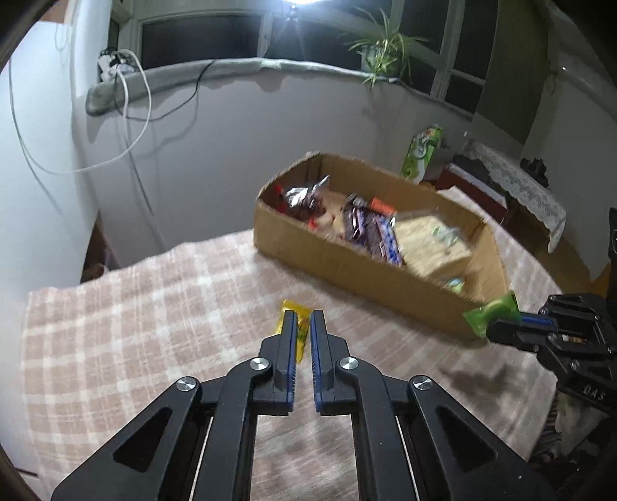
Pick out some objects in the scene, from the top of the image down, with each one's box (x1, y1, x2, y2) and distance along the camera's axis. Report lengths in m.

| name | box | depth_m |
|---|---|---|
| cardboard box | [254, 153, 509, 338] | 0.192 |
| purple snack bar | [344, 207, 366, 245] | 0.262 |
| purple snack bar | [366, 213, 387, 260] | 0.208 |
| purple snack bar | [374, 215, 402, 266] | 0.202 |

